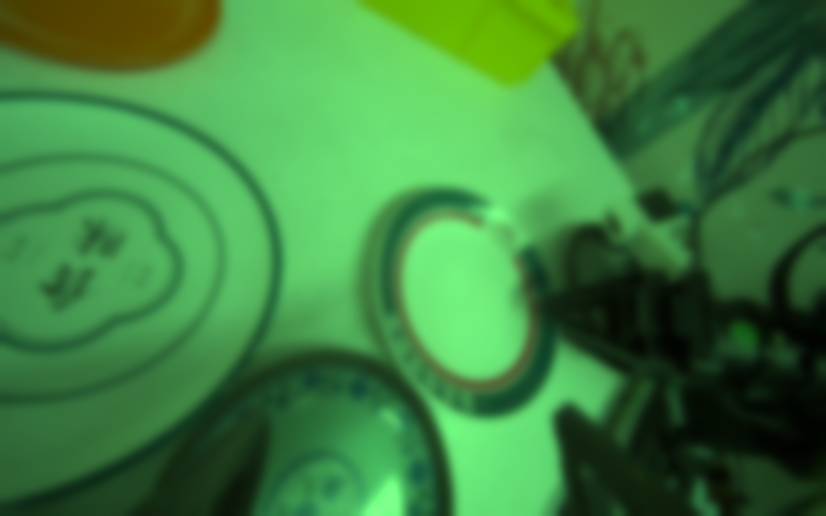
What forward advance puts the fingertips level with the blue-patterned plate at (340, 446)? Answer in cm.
4.0 cm
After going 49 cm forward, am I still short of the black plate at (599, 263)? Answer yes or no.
no
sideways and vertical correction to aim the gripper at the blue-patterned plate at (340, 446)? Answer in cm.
left 4.1 cm, down 8.3 cm
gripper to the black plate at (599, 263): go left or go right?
right
